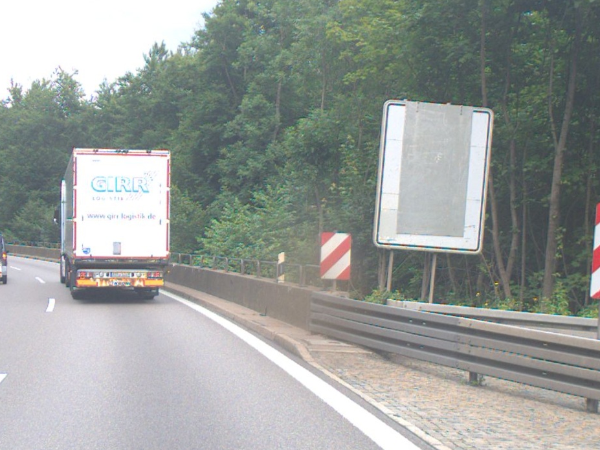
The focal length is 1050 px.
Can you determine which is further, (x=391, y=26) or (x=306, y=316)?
(x=391, y=26)

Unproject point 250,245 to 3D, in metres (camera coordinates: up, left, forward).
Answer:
(-0.84, 2.08, 43.94)

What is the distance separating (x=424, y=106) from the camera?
27845 millimetres

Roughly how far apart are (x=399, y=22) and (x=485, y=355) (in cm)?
1427

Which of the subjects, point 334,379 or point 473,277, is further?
point 473,277

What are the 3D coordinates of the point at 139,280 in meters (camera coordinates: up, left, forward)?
(-1.37, 4.15, 26.82)

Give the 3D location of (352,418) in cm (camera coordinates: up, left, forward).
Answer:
(-172, -48, 975)

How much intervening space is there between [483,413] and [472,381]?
2.66m

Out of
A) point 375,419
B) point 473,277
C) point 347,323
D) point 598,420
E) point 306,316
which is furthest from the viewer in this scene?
point 473,277

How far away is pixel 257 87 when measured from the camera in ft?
222

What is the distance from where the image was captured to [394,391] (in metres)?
11.9

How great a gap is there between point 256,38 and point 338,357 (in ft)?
161

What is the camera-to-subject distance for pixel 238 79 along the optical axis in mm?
67468

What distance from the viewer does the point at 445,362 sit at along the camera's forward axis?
1385 cm

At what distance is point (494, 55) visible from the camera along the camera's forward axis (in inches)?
1055

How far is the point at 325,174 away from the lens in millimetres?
35360

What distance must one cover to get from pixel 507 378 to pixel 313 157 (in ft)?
74.8

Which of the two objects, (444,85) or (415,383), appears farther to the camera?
(444,85)

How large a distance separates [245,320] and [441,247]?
4.37 meters

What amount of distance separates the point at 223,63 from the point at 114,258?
4137 cm

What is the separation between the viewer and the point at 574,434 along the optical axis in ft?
32.6

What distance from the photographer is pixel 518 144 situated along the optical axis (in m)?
27.5

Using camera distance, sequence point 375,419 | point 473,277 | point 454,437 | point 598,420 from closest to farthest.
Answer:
1. point 454,437
2. point 375,419
3. point 598,420
4. point 473,277
